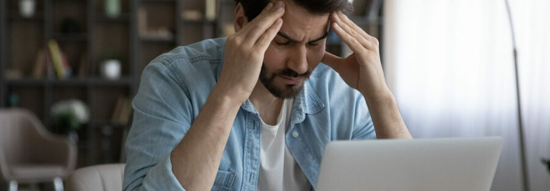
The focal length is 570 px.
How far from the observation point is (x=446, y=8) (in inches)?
164

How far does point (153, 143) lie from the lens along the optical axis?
3.98ft

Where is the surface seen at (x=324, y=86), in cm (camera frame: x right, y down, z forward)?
(14, -3, 157)

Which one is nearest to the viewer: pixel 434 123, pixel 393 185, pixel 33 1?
pixel 393 185

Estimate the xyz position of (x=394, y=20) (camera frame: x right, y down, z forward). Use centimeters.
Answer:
(100, -63, 478)

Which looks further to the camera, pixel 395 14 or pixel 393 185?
pixel 395 14

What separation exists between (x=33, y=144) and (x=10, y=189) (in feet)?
1.59

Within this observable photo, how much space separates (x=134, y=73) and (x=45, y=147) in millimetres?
1112

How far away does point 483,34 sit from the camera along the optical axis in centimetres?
387

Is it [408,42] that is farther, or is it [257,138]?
[408,42]

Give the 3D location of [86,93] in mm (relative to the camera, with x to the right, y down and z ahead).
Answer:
(-1755, -23, 5305)

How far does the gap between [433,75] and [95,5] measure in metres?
3.11

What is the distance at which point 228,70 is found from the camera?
4.03 feet

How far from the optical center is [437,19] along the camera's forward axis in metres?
4.26

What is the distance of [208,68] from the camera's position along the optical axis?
1431 millimetres

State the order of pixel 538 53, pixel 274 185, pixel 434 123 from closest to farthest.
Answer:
pixel 274 185 < pixel 538 53 < pixel 434 123

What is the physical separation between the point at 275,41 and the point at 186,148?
0.35 meters

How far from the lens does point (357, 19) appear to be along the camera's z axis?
16.9 ft

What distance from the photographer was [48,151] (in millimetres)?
4281

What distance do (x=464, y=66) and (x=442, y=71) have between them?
0.23 m

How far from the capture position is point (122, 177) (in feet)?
4.68

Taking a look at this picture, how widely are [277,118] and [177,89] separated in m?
0.30
